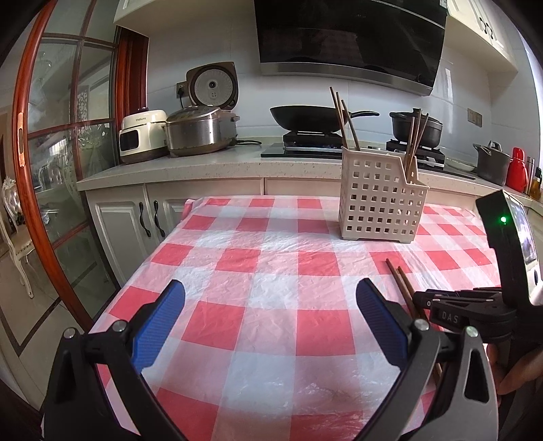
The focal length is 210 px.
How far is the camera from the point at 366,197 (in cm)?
30.0

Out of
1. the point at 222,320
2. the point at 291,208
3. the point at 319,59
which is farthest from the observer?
the point at 319,59

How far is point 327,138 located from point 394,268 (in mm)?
544

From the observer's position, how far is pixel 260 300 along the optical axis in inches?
8.92

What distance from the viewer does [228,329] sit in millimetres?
189

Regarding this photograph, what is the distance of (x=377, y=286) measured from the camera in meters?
0.234

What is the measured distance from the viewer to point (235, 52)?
824 mm

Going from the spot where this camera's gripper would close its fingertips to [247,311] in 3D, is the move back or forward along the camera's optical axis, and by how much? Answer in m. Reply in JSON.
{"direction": "forward", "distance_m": 0.081}

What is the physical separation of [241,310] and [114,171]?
2.564 ft

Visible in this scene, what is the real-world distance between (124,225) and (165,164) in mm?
289

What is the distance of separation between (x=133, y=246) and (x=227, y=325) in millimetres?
700

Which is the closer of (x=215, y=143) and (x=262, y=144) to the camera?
(x=215, y=143)

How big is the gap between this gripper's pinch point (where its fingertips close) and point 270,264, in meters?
0.158

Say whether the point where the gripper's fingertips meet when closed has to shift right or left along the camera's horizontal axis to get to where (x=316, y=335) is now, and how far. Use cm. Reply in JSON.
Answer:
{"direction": "right", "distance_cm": 4.5}

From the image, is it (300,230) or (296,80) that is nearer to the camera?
(300,230)

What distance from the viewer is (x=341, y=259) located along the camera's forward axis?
291 millimetres

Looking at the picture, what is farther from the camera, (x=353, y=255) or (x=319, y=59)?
(x=319, y=59)

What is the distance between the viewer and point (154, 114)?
2.377 feet

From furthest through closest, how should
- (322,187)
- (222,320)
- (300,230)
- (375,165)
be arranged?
1. (322,187)
2. (300,230)
3. (375,165)
4. (222,320)

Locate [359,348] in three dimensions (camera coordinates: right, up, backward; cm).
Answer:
(8.4, -11.8, -15.9)

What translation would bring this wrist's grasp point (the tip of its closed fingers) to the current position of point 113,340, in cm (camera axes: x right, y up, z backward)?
(-6.0, -1.0, 7.7)

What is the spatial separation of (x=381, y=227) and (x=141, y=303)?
0.373 m

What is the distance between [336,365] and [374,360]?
3.7 centimetres

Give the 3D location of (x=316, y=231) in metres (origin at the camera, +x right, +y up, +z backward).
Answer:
(0.083, -0.015, -0.370)

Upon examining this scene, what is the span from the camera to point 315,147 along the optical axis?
0.683m

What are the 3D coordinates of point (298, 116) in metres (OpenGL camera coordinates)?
(0.091, 0.354, -0.626)

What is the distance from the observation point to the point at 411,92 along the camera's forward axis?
0.783 m
